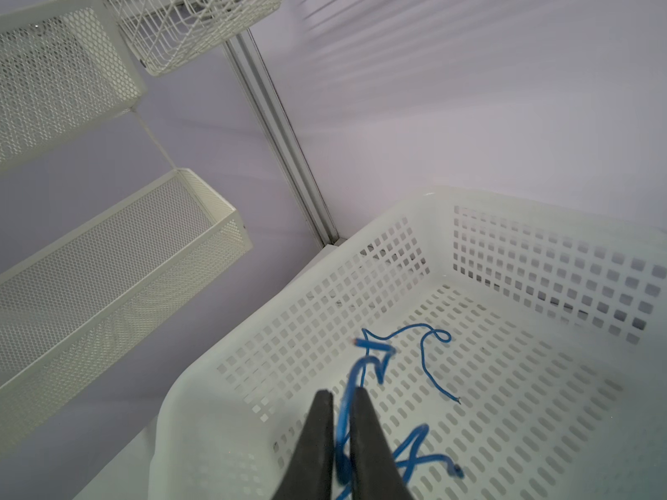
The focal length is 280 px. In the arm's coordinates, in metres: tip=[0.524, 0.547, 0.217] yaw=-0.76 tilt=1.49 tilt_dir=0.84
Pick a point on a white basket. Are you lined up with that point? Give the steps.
White basket: pixel (35, 334)
Spot straight below the gripper: below the picture
Offset right in the picture: about -0.350 m
Offset up in the picture: about 0.155 m
Picture right, in the arm's axes = (cos(yaw), sin(yaw)) = (cos(-0.76), sin(-0.76)) = (0.725, -0.689)
Picture up, in the arm's axes = (-sin(yaw), cos(yaw)) = (0.689, 0.725)
Move = offset right * picture right + offset up * picture up = -0.350 * (0.725, -0.689) + 0.155 * (0.689, 0.725) = (-0.147, 0.354) m
Goal = tip + move = (0.524, 0.547) + (-0.147, 0.354) = (0.377, 0.901) m
Distance to move = sqrt((-0.147)^2 + 0.354^2) = 0.383 m
Lined up (within 0.02 m)? 0.383 >= 0.02, so no
